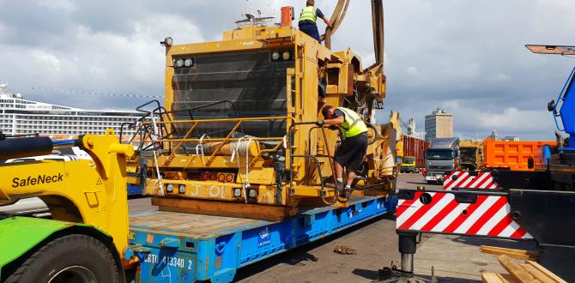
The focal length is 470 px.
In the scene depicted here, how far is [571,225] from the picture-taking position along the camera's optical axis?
450 cm

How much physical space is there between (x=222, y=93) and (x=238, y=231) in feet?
9.07

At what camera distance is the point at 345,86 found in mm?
7375

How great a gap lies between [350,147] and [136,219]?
3025 millimetres

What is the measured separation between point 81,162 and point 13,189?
65cm

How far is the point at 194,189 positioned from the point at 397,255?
348 cm

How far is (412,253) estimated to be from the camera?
5.02m

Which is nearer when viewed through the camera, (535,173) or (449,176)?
(535,173)

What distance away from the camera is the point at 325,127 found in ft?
22.2

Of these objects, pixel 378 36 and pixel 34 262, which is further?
pixel 378 36

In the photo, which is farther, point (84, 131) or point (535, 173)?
point (84, 131)

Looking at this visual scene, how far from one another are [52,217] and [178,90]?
4050mm

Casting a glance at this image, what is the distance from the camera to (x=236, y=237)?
5.36 m

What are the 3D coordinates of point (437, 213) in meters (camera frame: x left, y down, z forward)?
(-1.58, 0.75, 4.97)

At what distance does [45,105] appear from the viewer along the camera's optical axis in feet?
247

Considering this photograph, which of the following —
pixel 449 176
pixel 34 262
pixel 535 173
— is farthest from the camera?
pixel 449 176

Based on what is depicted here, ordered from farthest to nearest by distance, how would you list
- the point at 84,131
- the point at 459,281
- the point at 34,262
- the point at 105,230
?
1. the point at 84,131
2. the point at 459,281
3. the point at 105,230
4. the point at 34,262

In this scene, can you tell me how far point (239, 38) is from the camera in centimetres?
753

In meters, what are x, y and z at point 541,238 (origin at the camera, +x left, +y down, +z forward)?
(-2.49, 0.96, 4.64)

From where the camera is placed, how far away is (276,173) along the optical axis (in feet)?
19.8

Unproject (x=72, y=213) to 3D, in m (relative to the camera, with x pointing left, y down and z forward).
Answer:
(1.79, 0.60, 3.92)

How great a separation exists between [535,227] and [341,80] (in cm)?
367

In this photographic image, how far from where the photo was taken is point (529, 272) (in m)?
4.35
